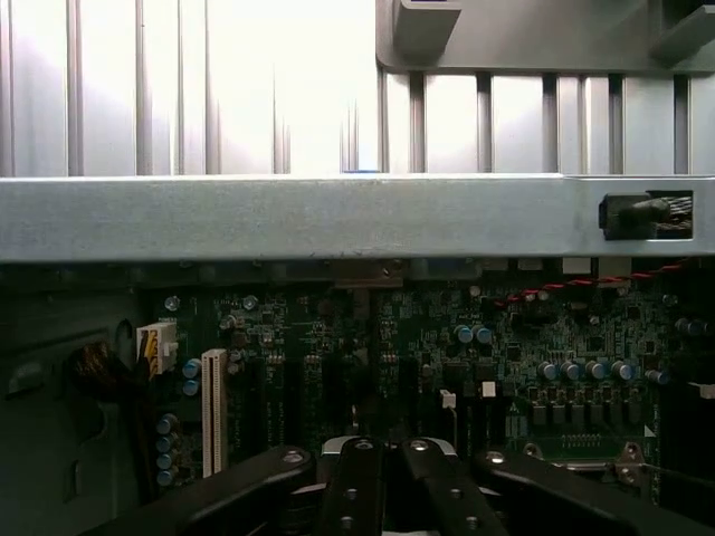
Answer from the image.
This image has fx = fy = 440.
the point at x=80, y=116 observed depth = 9.9 inches
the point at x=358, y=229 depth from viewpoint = 3.4 inches
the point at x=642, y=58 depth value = 10.0 inches
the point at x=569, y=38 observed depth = 10.0 inches
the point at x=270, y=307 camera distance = 9.3 inches
